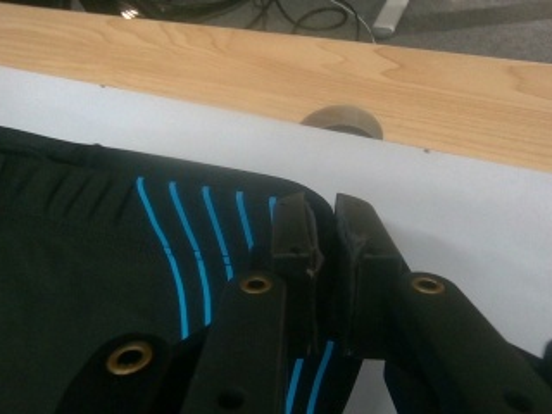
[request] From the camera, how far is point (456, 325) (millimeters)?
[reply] 61
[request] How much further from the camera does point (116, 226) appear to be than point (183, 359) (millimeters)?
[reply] 114
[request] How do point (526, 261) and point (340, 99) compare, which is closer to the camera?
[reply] point (526, 261)
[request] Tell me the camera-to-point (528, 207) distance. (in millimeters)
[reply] 148
